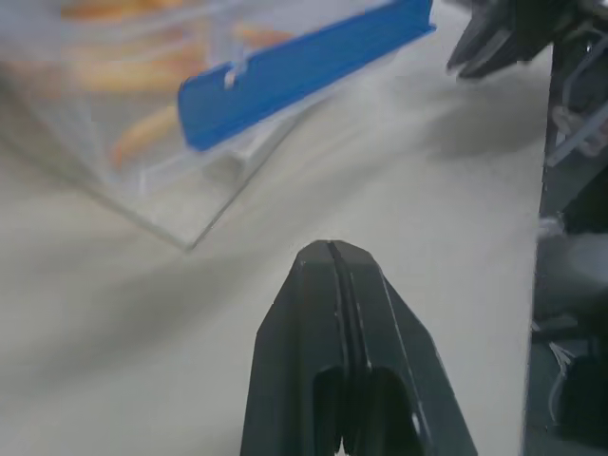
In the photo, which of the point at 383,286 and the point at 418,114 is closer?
the point at 383,286

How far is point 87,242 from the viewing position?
161 mm

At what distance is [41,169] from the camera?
0.176 metres

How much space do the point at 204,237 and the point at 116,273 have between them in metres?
0.040

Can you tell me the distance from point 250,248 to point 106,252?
6.2 cm

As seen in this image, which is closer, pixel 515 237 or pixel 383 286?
pixel 383 286

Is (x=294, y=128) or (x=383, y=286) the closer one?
(x=383, y=286)

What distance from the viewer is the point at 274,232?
0.600 feet

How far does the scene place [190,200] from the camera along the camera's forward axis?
0.182 metres

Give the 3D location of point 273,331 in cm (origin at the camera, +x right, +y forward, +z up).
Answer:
(-0.5, 6.7, -1.8)

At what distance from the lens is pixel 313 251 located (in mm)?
82

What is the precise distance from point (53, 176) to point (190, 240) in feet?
0.241

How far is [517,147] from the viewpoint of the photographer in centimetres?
25.5

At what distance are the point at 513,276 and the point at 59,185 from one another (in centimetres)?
22.8

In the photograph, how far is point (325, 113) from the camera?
0.235 meters

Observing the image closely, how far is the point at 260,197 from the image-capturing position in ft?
0.631

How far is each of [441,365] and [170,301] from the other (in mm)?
122

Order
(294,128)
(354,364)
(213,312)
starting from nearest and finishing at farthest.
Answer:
1. (354,364)
2. (213,312)
3. (294,128)

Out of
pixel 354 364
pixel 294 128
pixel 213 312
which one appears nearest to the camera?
pixel 354 364

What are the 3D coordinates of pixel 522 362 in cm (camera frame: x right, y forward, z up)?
(9.9, 16.7, -6.0)

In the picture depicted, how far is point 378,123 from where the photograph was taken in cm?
24.1

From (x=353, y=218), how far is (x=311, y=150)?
0.050m

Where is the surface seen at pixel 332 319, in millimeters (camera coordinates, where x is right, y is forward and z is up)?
(5, 64, -15)
